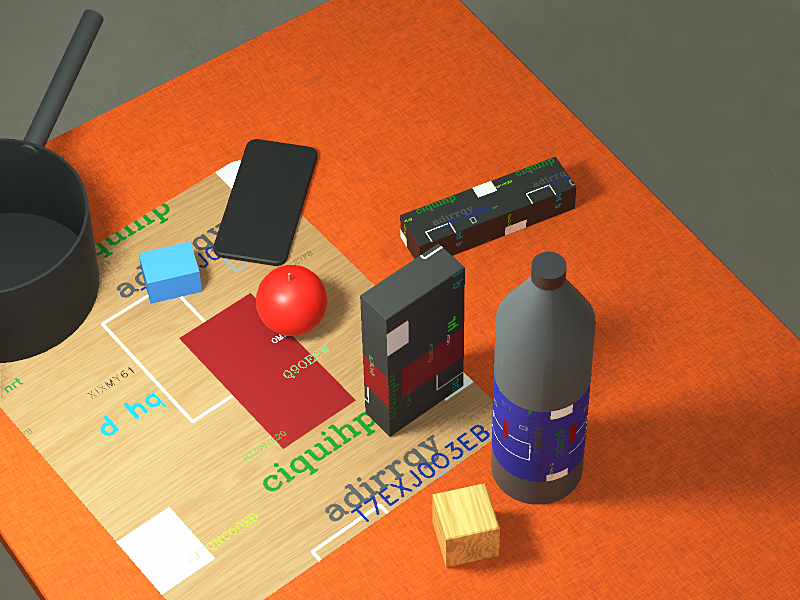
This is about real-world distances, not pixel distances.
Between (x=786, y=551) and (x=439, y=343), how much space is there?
37.8 centimetres

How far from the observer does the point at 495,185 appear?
7.759 ft

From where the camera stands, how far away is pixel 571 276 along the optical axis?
2.339 m

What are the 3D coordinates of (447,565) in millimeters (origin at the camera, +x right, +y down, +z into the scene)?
(44, 246, 2130)

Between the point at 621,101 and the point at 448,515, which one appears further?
the point at 621,101

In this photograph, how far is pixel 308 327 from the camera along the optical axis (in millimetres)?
2267

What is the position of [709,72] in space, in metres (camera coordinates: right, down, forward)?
(0.476, -0.350, 3.531)

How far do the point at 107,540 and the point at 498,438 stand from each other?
0.380 metres

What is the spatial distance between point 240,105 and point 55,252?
274 millimetres

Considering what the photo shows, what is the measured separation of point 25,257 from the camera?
235.8 centimetres

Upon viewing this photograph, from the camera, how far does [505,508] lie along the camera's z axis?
2171 millimetres

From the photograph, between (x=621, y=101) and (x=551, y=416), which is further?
(x=621, y=101)

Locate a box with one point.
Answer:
(413, 339)

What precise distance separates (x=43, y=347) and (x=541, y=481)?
1.711 feet

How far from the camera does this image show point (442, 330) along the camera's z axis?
7.069 feet

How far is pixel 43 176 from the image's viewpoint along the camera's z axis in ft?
7.663

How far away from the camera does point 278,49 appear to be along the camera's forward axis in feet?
8.324

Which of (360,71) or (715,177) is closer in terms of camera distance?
(360,71)
